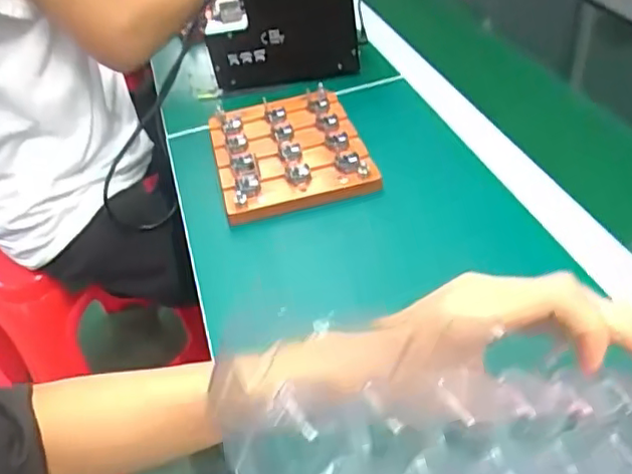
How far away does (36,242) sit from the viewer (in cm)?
82.0

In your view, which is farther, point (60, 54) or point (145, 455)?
point (60, 54)

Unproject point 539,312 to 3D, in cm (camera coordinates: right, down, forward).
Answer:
(9.7, 3.3, 26.8)

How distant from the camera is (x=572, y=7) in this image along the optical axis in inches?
57.52

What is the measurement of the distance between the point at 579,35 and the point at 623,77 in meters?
0.159

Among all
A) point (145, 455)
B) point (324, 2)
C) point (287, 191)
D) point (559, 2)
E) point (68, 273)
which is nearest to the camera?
point (145, 455)

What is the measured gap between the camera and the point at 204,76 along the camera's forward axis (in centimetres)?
78.4

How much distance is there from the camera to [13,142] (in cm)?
76.3

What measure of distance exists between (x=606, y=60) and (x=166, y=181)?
1.137 m

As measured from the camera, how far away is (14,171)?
0.780m

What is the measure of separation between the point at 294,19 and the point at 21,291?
56.2 cm

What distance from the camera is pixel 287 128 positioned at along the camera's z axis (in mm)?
656

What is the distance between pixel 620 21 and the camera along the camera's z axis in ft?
4.902

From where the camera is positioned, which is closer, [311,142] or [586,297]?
[586,297]

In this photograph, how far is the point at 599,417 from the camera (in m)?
0.240

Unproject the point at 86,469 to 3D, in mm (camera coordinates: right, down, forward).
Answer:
(-140, 142, 371)

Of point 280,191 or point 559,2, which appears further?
point 559,2

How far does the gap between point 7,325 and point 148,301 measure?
0.380 metres

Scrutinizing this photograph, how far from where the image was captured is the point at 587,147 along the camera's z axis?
1.665 metres

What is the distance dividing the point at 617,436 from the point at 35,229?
29.72 inches

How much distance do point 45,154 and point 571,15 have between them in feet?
4.096

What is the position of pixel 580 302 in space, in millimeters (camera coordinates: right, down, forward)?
(117, 29, 275)

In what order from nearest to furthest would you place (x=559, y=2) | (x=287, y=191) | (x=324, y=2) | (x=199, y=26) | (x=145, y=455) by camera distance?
(x=145, y=455), (x=287, y=191), (x=324, y=2), (x=199, y=26), (x=559, y=2)
